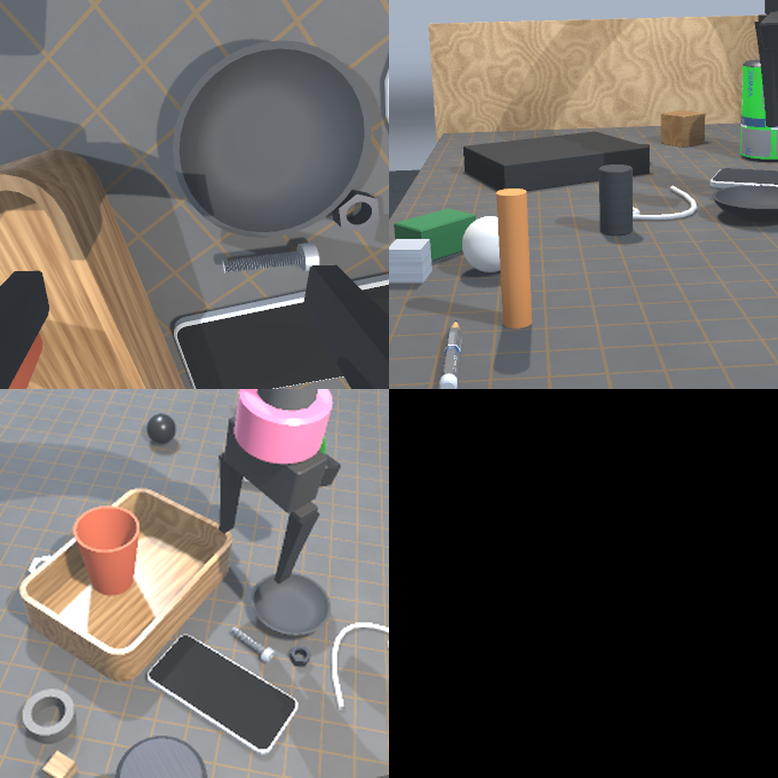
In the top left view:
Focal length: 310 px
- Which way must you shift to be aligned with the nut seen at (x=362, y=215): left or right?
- Right
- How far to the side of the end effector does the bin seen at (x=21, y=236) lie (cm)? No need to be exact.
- 9 centimetres to the left
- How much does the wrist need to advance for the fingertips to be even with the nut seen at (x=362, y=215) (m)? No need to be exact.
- ~0.07 metres
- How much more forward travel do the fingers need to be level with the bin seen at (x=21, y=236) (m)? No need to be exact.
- ~0.08 metres
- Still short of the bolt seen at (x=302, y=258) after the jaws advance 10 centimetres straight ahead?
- No
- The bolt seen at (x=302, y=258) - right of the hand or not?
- Yes
